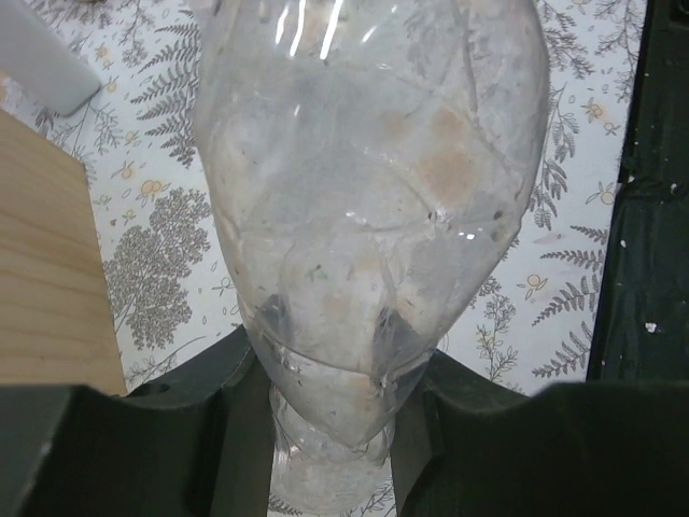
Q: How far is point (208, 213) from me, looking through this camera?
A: 12.3in
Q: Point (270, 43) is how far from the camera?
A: 2.5in
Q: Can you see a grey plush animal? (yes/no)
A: no
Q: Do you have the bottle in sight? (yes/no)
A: yes
